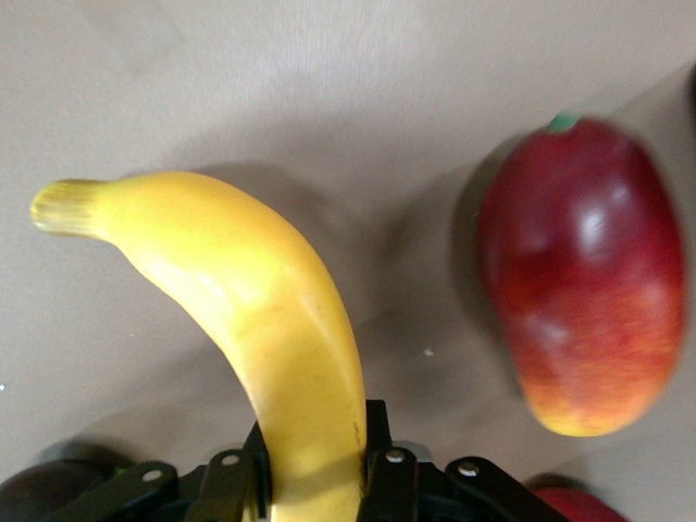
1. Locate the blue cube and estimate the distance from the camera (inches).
No blue cube visible.
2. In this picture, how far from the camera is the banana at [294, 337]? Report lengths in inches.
4.4 inches.
